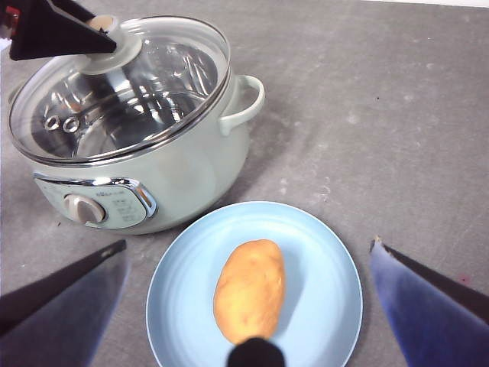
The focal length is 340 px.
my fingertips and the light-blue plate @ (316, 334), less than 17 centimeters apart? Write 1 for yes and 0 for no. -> 0
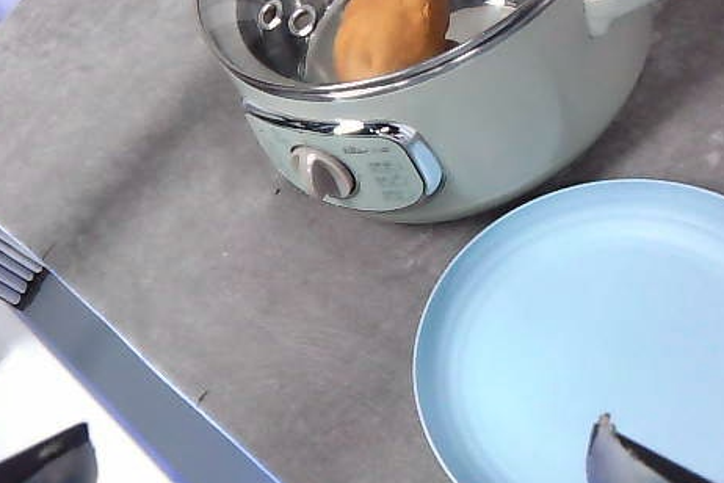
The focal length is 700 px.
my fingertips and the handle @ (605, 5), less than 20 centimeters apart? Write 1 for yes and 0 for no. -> 0
